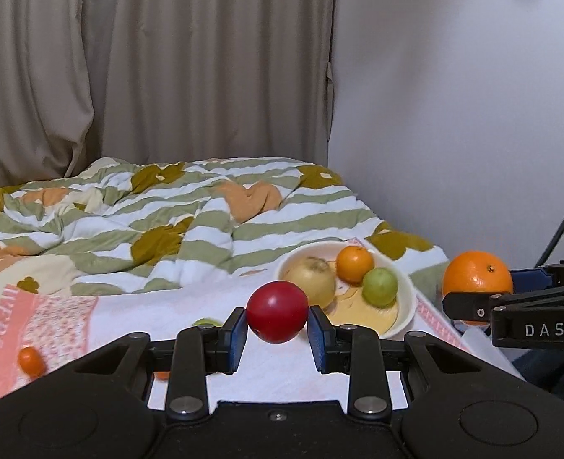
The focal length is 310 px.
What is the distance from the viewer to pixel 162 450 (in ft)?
0.147

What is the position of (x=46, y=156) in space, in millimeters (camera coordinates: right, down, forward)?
(-1027, -334, 1058)

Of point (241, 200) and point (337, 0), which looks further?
point (337, 0)

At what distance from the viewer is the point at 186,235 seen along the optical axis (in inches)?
30.97

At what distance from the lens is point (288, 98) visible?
1.466 metres

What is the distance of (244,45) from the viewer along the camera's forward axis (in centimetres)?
123.5

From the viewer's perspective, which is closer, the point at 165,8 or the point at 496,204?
the point at 496,204

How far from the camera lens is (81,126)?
1028 millimetres

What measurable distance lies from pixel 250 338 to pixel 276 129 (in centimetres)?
136.0

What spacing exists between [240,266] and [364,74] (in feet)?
3.069

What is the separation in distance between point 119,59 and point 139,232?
79.9cm

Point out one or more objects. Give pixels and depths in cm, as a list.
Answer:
- red fruit (277,317): 14.1 cm

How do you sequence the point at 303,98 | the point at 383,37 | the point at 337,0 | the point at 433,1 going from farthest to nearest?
the point at 303,98
the point at 337,0
the point at 383,37
the point at 433,1

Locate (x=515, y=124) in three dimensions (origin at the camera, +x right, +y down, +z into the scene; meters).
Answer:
(0.610, -0.282, 0.617)

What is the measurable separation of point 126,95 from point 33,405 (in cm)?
141.0

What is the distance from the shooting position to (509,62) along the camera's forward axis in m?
0.572

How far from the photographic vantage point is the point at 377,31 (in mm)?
1010

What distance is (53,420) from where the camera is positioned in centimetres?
4.3
